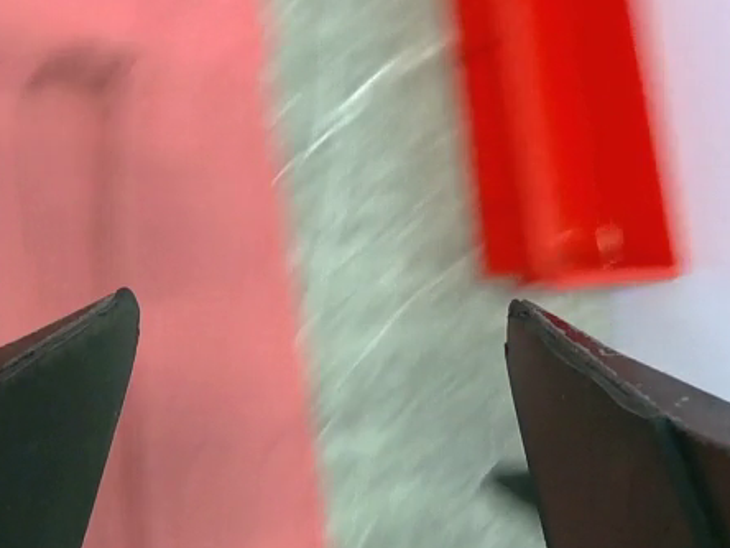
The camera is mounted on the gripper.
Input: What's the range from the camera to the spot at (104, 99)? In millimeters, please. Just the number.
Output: 365
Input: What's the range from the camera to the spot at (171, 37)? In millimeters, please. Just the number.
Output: 399
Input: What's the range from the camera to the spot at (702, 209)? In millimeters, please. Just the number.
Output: 705
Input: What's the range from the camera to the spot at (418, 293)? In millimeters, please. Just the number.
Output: 531
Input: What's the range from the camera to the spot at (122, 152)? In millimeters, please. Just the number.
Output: 370
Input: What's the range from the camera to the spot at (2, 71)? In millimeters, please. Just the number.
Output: 328
